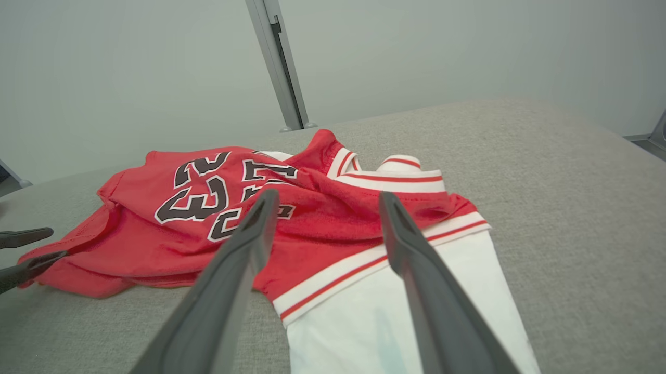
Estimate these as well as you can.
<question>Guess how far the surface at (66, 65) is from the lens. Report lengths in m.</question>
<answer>0.616 m.</answer>
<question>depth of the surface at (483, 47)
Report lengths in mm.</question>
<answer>571 mm.</answer>
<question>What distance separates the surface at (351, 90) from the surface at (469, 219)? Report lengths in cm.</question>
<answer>52.9 cm.</answer>
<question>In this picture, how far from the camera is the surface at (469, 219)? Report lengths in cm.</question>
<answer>19.4 cm.</answer>
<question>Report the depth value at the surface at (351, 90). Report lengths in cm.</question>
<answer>64.8 cm.</answer>
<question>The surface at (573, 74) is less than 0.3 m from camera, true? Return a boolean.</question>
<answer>False</answer>
